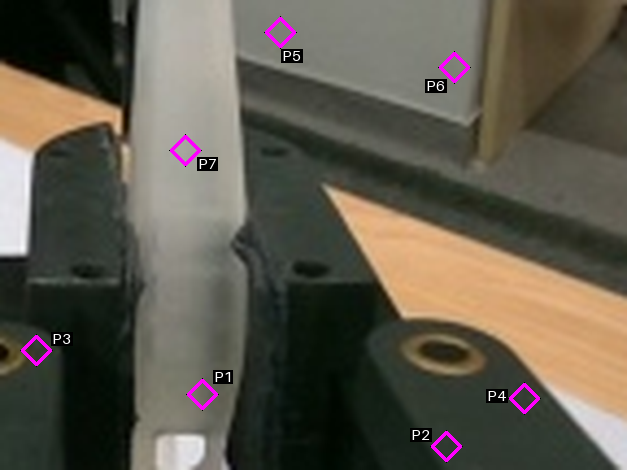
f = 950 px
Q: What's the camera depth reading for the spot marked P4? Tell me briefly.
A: Estimated at 72 millimeters.
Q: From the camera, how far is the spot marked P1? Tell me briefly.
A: 89 millimeters, roughly.
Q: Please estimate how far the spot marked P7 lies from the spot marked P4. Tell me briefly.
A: Roughly 40 millimeters in a straight line.
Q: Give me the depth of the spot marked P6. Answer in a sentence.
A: The camera is 1594 millimeters from the spot marked P6.
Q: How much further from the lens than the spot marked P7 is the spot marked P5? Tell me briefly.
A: 1639 millimeters behind.
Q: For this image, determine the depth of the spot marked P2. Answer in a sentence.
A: The spot marked P2 sits about 66 millimeters away.
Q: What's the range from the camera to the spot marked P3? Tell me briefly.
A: Roughly 70 millimeters.
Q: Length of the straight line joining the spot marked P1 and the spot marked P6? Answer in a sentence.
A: It's about 1549 millimeters.
